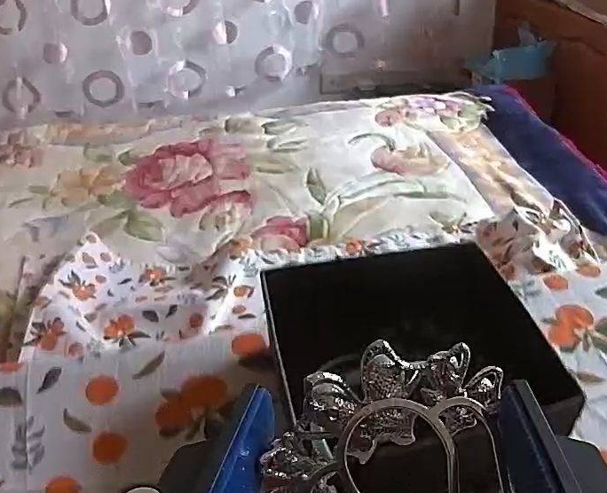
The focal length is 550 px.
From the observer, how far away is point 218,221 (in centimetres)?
95.8

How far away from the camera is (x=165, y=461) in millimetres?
260

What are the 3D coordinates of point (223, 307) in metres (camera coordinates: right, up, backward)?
(-0.111, -0.082, -0.744)

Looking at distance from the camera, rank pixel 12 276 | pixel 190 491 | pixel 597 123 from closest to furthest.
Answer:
pixel 190 491 < pixel 12 276 < pixel 597 123

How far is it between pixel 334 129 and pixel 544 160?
0.486 metres

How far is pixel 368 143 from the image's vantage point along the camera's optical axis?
118.0cm

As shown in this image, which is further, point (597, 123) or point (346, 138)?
point (597, 123)

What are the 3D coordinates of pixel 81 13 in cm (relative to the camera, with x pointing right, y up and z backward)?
(-82.8, 82.8, -173.4)

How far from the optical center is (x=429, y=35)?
2.033m

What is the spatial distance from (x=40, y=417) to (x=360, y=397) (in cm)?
24.1

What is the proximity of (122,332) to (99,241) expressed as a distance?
0.219 metres

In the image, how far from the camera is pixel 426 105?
53.99 inches

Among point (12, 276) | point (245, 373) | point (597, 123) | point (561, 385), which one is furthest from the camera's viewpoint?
point (597, 123)

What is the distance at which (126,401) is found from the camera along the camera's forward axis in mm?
293

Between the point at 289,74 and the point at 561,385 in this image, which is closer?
the point at 561,385

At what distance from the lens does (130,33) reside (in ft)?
5.970

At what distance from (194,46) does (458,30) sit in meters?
1.049

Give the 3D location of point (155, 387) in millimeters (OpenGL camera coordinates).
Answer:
(-87, -80, -301)

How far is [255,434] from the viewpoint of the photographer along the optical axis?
0.352 feet

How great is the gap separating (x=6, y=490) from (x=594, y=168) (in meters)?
1.199

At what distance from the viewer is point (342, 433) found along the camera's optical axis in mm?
109

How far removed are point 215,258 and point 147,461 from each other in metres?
0.541

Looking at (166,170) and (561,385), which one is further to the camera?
(166,170)
